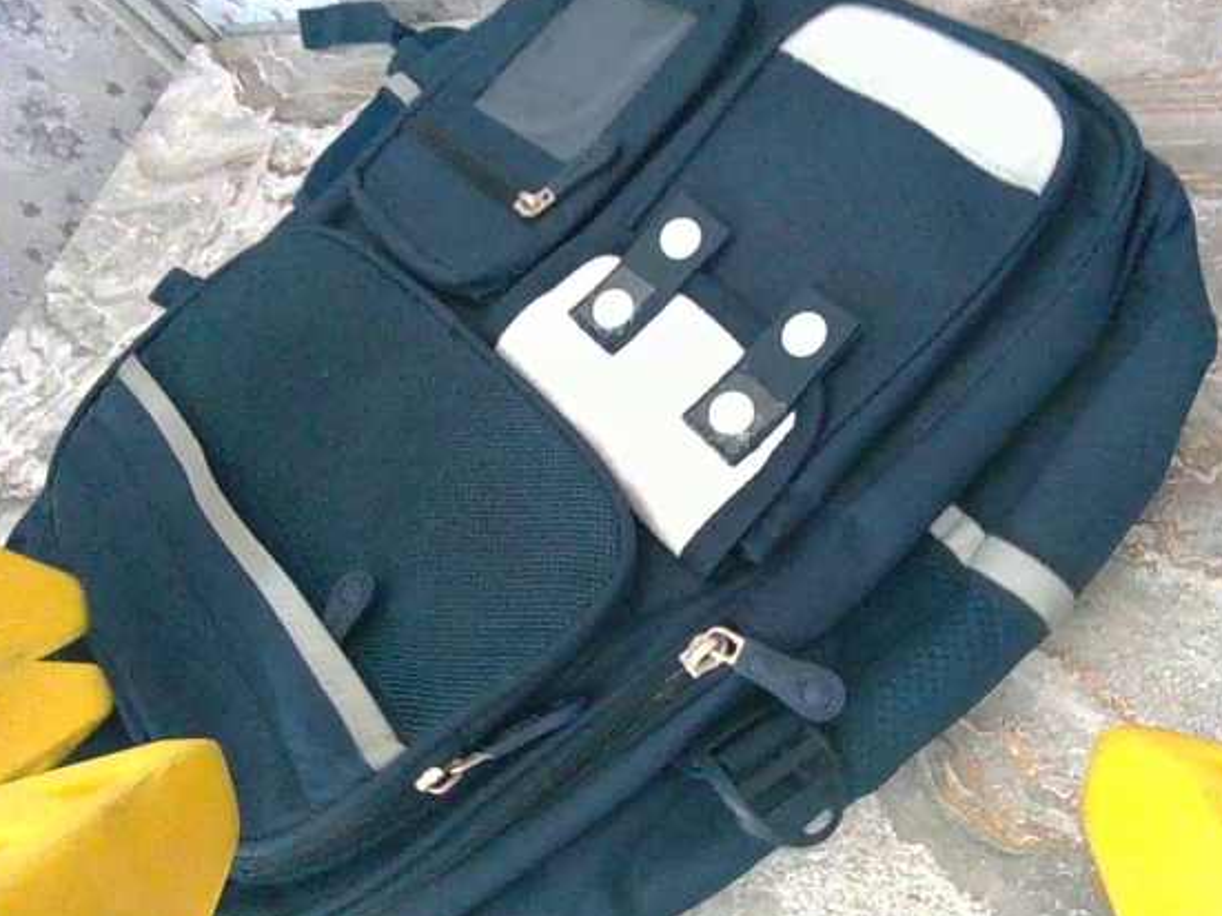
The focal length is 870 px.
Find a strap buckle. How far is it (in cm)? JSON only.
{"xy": [772, 768], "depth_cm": 22.3}
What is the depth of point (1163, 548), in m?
0.255
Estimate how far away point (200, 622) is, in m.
0.256
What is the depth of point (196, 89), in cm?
63.7
